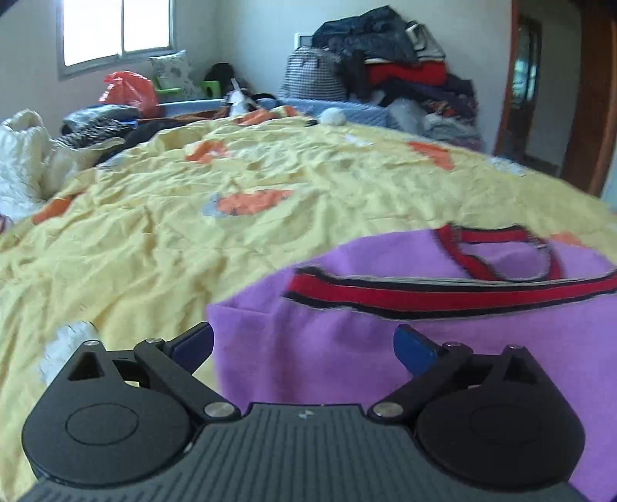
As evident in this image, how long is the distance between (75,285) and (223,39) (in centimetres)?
293.3

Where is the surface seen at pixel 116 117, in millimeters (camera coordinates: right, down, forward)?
(-646, -484, 744)

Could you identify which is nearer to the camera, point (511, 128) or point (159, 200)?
point (159, 200)

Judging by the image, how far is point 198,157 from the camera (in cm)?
40.9

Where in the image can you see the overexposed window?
(115, 30)

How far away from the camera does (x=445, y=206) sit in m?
0.313

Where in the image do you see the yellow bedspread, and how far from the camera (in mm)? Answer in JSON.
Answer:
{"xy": [154, 239], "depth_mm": 241}

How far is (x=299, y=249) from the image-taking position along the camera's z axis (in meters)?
0.239

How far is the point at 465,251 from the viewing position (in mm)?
228

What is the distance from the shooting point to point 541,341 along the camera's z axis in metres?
0.154

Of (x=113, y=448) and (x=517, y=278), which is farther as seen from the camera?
(x=517, y=278)

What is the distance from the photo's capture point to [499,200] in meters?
0.347

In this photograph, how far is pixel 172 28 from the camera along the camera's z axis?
5.318 feet

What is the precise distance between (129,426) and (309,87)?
182.4cm

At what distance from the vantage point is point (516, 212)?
0.323m

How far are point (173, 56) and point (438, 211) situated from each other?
2.337 metres

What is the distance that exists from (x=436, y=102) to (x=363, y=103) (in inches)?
19.17

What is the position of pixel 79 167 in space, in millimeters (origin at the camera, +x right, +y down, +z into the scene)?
(-425, -172, 397)

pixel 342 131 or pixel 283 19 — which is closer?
pixel 342 131
